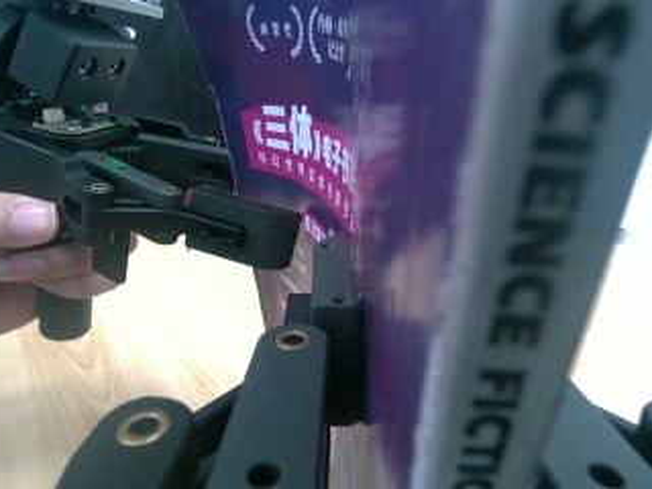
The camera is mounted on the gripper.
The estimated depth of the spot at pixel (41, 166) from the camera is 152 millimetres.
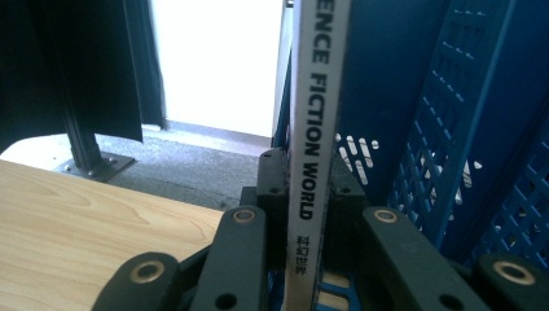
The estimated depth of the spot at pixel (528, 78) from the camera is 188 millimetres.
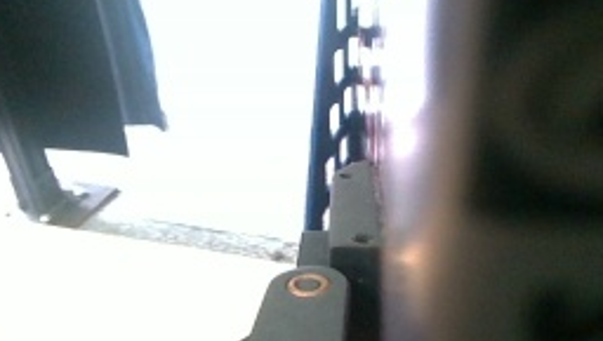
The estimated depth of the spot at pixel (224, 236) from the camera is 1468 millimetres.
